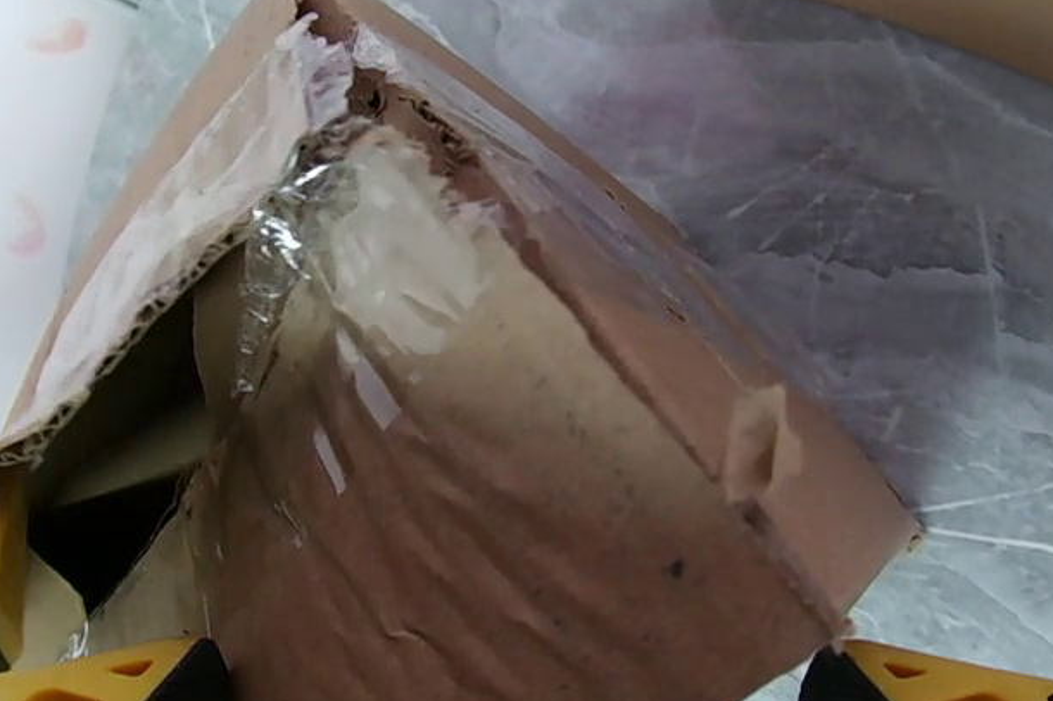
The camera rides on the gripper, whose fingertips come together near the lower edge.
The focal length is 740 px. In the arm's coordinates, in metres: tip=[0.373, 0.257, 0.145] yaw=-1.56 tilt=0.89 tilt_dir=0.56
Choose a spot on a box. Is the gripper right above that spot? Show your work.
Box: pixel (517, 515)
Spot straight below the gripper: (530, 687)
Gap right in the picture ≈ 0.013 m
Gap up in the picture ≈ 0.025 m
Picture right, in the arm's axes = (cos(yaw), sin(yaw)) = (cos(-1.56), sin(-1.56)) = (0.011, -1.000)
Picture up, in the arm's axes = (-sin(yaw), cos(yaw)) = (1.000, 0.011)
Move = gap right × picture right + gap up × picture up = 0.013 × (0.011, -1.000) + 0.025 × (1.000, 0.011) = (0.025, -0.013) m
Target = tip + move = (0.373, 0.257) + (0.025, -0.013) = (0.398, 0.244) m
Distance to move = √(0.025² + (-0.013)²) = 0.028 m
Lined up (within 0.02 m)? 0.028 ≥ 0.02, so no
